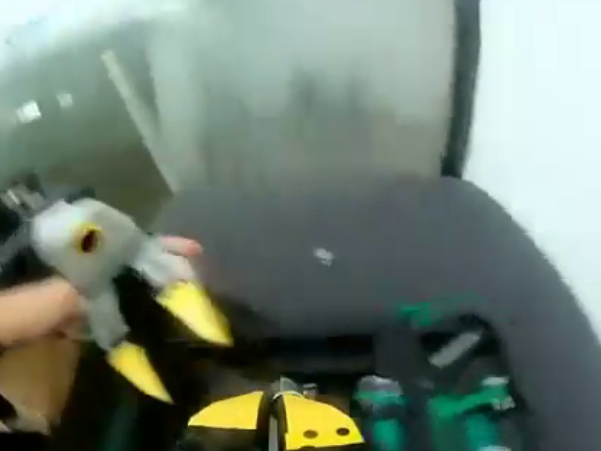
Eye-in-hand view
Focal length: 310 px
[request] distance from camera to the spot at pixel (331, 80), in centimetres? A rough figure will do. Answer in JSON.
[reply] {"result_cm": 64}
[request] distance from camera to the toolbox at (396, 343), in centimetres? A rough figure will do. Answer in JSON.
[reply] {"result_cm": 25}
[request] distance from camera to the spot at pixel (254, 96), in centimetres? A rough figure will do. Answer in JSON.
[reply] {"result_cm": 66}
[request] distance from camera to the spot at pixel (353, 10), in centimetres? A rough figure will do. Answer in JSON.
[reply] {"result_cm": 55}
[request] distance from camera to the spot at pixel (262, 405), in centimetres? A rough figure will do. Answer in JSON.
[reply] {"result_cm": 9}
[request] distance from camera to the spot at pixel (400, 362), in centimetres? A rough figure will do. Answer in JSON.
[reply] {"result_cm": 23}
